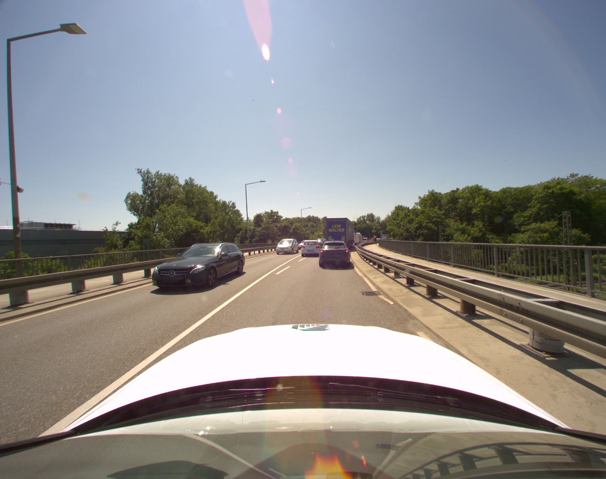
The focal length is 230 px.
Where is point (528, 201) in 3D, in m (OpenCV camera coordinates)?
(63.42, -10.28, 64.85)

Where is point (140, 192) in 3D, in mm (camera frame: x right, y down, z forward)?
(-51558, -13843, 70164)

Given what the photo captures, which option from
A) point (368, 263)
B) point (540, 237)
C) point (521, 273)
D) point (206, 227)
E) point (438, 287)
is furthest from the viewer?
point (206, 227)

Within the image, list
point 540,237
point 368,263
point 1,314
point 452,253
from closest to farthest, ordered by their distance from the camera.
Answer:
point 1,314 < point 452,253 < point 368,263 < point 540,237

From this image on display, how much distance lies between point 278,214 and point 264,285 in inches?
1908

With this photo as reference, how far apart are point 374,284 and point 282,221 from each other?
162 ft

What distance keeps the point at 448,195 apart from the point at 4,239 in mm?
138635

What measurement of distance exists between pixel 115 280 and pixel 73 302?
3578mm

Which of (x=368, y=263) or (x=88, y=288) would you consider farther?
(x=368, y=263)

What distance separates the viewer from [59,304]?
553 cm

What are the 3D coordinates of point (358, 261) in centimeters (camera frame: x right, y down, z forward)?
(325, 146, 1422)

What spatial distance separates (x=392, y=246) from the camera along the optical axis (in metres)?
19.9

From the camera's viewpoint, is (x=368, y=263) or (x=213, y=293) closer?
(x=213, y=293)

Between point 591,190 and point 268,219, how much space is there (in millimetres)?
83748

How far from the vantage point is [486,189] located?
2669 inches

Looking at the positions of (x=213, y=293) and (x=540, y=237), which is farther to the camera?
(x=540, y=237)

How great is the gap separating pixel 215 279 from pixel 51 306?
375cm

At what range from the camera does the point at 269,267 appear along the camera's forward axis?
12818 mm

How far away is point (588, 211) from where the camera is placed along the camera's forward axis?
5611 cm

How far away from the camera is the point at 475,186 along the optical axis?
230 feet

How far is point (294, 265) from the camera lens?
13894mm

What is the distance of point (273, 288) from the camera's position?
7.39 meters

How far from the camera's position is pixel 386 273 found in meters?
8.99
